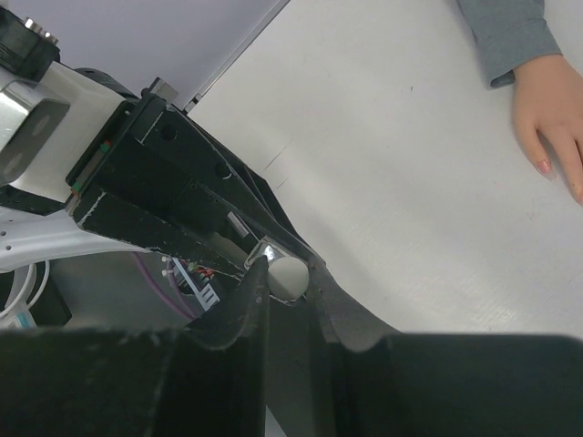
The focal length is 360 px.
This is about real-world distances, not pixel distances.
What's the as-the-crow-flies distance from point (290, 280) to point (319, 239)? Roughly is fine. About 14 in.
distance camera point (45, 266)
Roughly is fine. About 26 in.
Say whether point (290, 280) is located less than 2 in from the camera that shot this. No.
